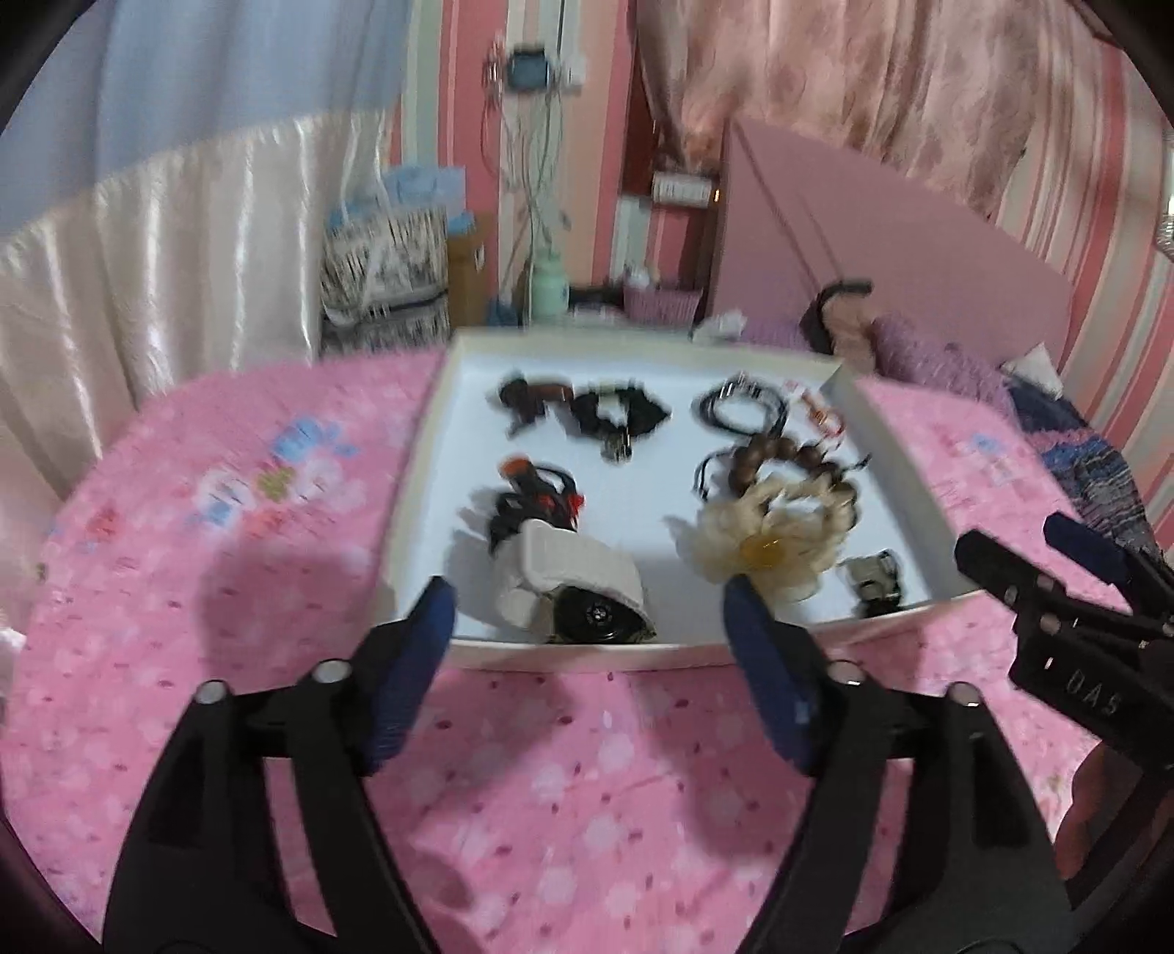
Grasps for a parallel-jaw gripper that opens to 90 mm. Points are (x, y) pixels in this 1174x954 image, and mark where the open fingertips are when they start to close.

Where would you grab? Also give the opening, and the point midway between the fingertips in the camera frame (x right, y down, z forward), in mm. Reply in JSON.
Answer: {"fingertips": [[604, 381], [672, 445]], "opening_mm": 80, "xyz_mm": [35, -41, 316]}

